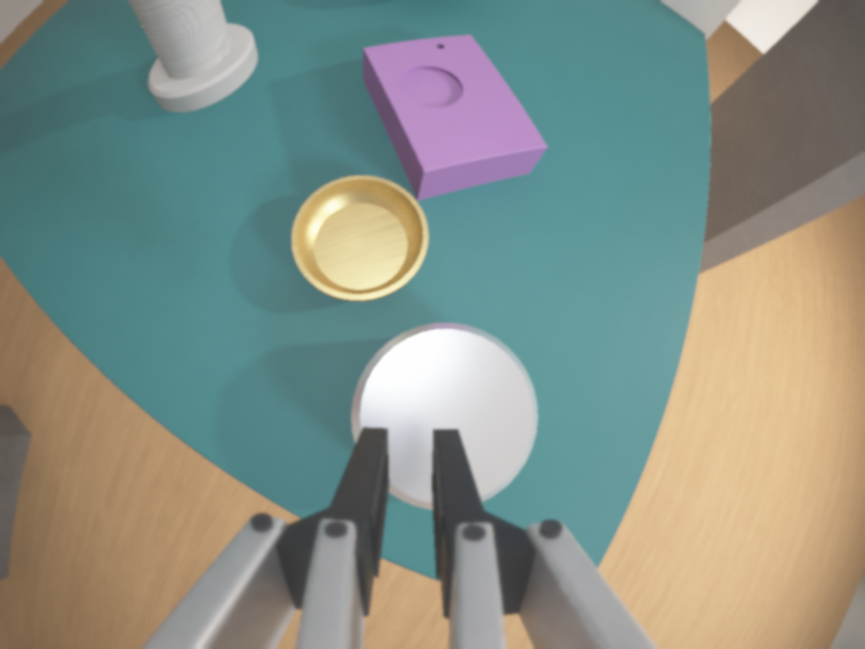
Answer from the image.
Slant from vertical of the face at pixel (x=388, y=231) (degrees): 90°
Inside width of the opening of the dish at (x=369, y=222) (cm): 6.6 centimetres
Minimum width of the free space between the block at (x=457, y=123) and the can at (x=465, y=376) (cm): 8.0 centimetres
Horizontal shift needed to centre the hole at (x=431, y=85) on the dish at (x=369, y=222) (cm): 10.5 centimetres
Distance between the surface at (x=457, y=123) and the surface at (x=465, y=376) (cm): 14.1 centimetres
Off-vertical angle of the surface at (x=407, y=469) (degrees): 90°
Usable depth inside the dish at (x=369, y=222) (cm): 1.5 centimetres
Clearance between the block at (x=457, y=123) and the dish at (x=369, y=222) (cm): 0.9 centimetres
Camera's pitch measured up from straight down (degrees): 14°
